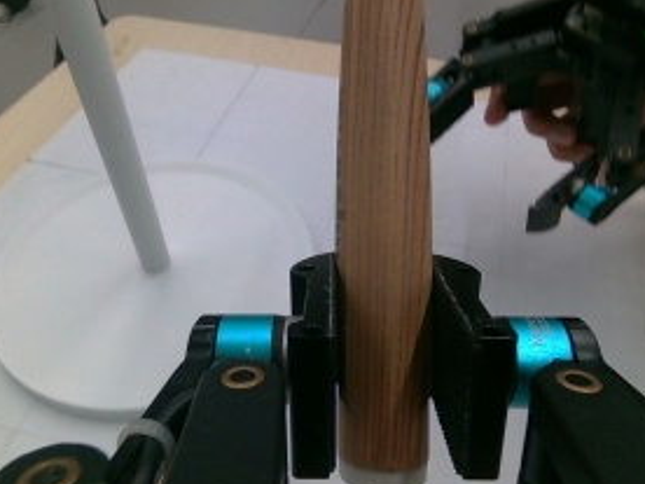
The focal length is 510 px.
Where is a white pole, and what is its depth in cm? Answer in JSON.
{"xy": [78, 24], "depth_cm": 20.4}
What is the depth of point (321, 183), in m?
0.405
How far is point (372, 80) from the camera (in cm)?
9.3
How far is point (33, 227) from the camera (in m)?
0.349
